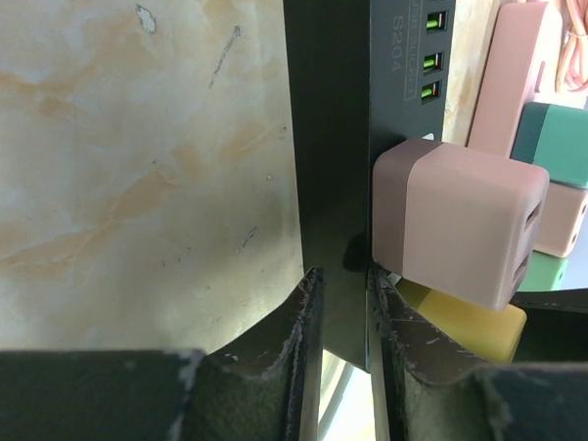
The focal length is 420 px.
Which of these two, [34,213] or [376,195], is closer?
[34,213]

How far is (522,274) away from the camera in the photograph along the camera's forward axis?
0.393 ft

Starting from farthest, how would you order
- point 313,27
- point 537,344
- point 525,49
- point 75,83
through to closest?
point 525,49
point 537,344
point 313,27
point 75,83

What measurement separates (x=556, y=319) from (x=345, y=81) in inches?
4.04

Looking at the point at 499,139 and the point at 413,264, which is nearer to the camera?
the point at 413,264

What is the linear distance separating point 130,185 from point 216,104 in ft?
0.10

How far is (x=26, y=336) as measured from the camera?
100mm

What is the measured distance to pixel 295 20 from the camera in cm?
12.0

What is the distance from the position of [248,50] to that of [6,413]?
106mm

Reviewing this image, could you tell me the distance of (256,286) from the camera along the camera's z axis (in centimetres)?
15.1

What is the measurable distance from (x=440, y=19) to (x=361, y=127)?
49mm

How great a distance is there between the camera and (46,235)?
0.319 feet

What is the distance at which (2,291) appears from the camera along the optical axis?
94 millimetres

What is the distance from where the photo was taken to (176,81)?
10.8 cm

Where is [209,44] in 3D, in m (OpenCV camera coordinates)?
(-0.021, -0.045, 0.111)

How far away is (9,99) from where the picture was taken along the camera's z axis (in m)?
0.09

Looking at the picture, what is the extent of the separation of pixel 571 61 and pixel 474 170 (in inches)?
13.95

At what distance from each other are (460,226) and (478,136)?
0.16 metres

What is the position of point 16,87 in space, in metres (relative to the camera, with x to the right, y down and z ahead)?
(-0.052, -0.025, 0.085)

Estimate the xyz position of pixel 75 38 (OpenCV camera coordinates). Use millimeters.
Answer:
(-43, -36, 90)

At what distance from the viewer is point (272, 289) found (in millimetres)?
159

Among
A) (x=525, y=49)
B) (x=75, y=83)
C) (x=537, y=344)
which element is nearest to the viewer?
(x=75, y=83)

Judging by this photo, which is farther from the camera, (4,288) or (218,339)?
(218,339)
